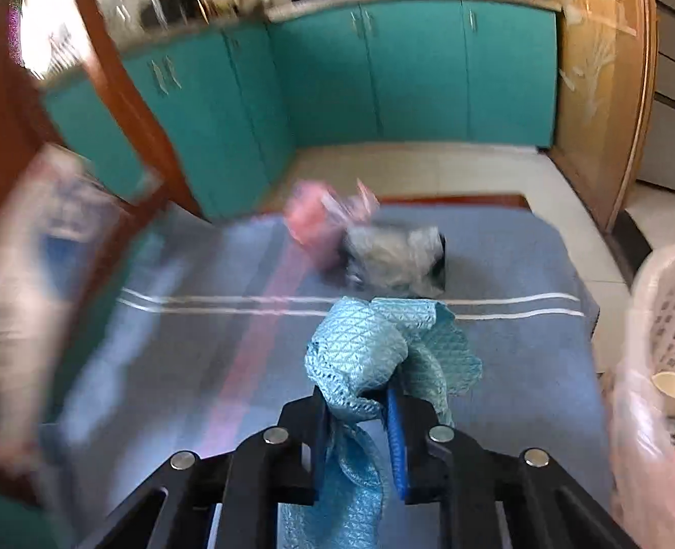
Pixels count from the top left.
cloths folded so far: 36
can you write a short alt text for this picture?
a two-fingered gripper holds up a bunched piece of fabric in a room with cabinets along the back.
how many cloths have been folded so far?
36 cloths
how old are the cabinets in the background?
i can't tell their age just from a photo.
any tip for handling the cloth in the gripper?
keep a firm grip so it doesn't slip
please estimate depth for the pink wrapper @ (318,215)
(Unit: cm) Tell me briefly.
About 24.1 cm.
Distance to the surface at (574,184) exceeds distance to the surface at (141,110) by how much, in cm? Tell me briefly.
About 70.9 cm further away.
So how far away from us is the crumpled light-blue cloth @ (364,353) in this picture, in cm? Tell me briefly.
The depth is 10.6 cm.
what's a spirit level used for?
it's used to check whether a surface is perfectly horizontal or vertical.
